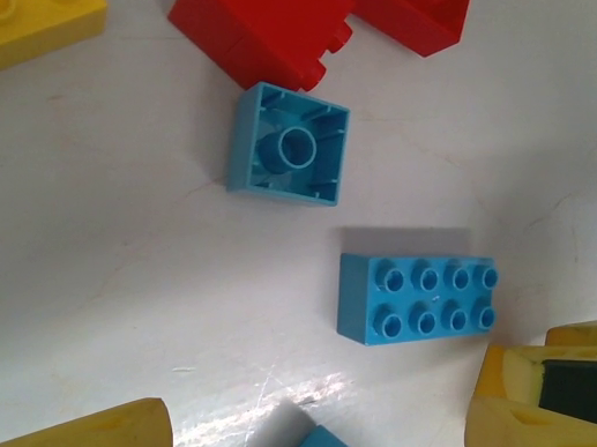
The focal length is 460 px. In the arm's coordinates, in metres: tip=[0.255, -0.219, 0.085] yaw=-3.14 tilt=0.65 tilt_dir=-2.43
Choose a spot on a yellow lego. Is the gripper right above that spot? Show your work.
Yellow lego: at (15, 16)
Spot straight below the gripper: (215, 349)
Offset right in the image ≈ -0.053 m
Offset up in the image ≈ 0.090 m
Image right, in the arm's axes = (cos(yaw), sin(yaw)) = (cos(-3.14), sin(-3.14)) = (-1.000, -0.002)
Image up, in the arm's axes = (-sin(yaw), cos(yaw)) = (0.002, -1.000)
Move = offset right · image right + offset up · image up = -0.053 · (-1.000, -0.002) + 0.090 · (0.002, -1.000) = (0.053, -0.090) m
New position = tip + move = (0.255, -0.219) + (0.053, -0.090) = (0.308, -0.309) m
Length of the move = √(0.053² + (-0.090)²) = 0.104 m
Lined up (within 0.02 m)? 0.104 ≥ 0.02, so no
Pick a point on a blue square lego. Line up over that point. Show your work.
Blue square lego: at (289, 147)
Spot straight below the gripper: (215, 349)
Offset right in the image ≈ 0.020 m
Offset up in the image ≈ 0.067 m
Image right, in the arm's axes = (cos(yaw), sin(yaw)) = (cos(-3.14), sin(-3.14)) = (-1.000, -0.002)
Image up, in the arm's axes = (-sin(yaw), cos(yaw)) = (0.002, -1.000)
Move = offset right · image right + offset up · image up = 0.020 · (-1.000, -0.002) + 0.067 · (0.002, -1.000) = (-0.020, -0.067) m
New position = tip + move = (0.255, -0.219) + (-0.020, -0.067) = (0.235, -0.286) m
Length of the move = √((-0.020)² + (-0.067)²) = 0.070 m
Lined up to begin with (within 0.02 m)? 0.070 ≥ 0.02, so no
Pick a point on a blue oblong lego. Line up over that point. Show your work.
Blue oblong lego: at (416, 296)
Spot straight below the gripper: (215, 349)
Offset right in the image ≈ 0.071 m
Offset up in the image ≈ 0.015 m
Image right, in the arm's axes = (cos(yaw), sin(yaw)) = (cos(-3.14), sin(-3.14)) = (-1.000, -0.002)
Image up, in the arm's axes = (-sin(yaw), cos(yaw)) = (0.002, -1.000)
Move = offset right · image right + offset up · image up = 0.071 · (-1.000, -0.002) + 0.015 · (0.002, -1.000) = (-0.071, -0.015) m
New position = tip + move = (0.255, -0.219) + (-0.071, -0.015) = (0.184, -0.234) m
Length of the move = √((-0.071)² + (-0.015)²) = 0.073 m
Lined up to begin with (within 0.02 m)? 0.073 ≥ 0.02, so no
